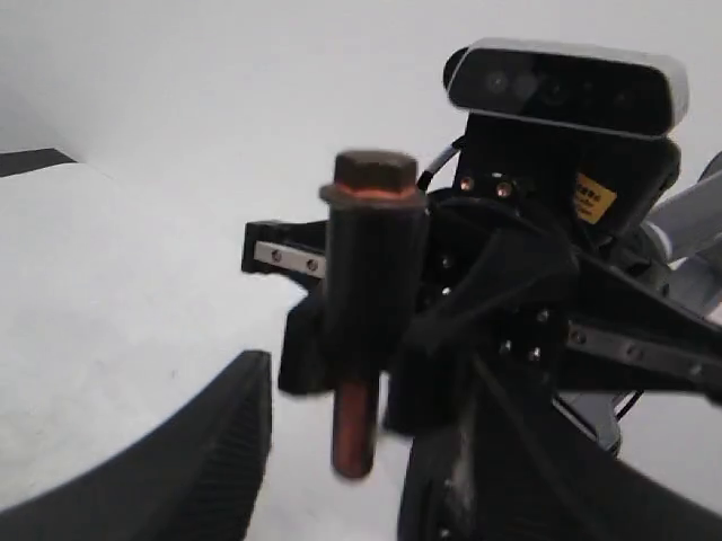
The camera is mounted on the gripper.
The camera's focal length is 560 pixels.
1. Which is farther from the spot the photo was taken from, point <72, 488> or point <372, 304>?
point <372, 304>
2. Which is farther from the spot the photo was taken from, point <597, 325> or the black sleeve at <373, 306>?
point <597, 325>
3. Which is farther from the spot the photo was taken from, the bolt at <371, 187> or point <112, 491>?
bolt at <371, 187>
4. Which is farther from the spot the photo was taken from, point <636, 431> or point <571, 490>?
point <636, 431>
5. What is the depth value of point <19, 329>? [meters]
0.453
